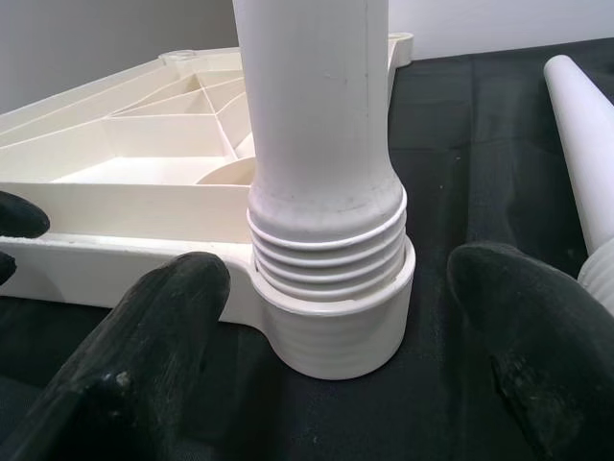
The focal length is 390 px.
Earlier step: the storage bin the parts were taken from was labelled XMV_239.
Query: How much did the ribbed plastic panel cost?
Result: The photo can't tell me its price.
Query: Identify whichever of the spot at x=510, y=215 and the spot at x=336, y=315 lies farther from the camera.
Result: That would be the spot at x=510, y=215.
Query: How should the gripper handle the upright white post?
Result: Grip it evenly and keep it vertical.
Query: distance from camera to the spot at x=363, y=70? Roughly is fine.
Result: Roughly 9 cm.
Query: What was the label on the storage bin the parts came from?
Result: The bin was labelled XMV_239.
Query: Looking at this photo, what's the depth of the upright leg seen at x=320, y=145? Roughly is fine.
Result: Maybe 9 cm.
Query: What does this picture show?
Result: A white plastic post with a ridged end stands in the round corner socket of an off-white ribbed plastic panel on a dark surface, with dark gripper fingers in the foreground.
